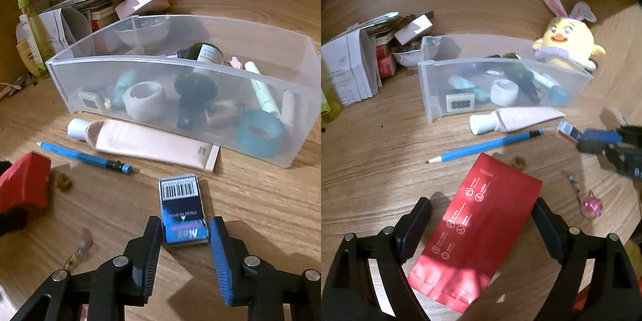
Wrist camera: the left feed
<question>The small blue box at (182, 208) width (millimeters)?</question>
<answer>Maybe 27 mm.</answer>
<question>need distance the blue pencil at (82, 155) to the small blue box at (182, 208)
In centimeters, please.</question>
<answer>Looks like 10.8 cm.</answer>
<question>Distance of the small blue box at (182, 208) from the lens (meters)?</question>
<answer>Approximately 0.130 m.</answer>
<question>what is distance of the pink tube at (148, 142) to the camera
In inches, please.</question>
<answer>I'd say 6.4 in.</answer>
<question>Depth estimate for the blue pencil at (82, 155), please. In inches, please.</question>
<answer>Depth: 6.7 in.</answer>
